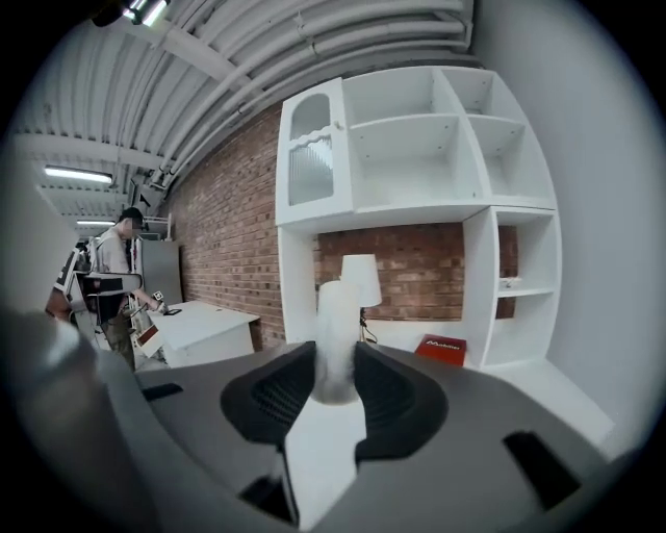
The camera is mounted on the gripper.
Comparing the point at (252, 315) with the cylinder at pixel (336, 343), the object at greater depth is the point at (252, 315).
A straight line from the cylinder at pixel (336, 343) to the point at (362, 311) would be four hundred ninety-four millimetres long.
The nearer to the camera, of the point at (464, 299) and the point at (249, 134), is the point at (464, 299).
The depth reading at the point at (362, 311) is five hundred sixty-nine millimetres.
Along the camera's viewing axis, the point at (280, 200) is five hundred fifty-one millimetres out.
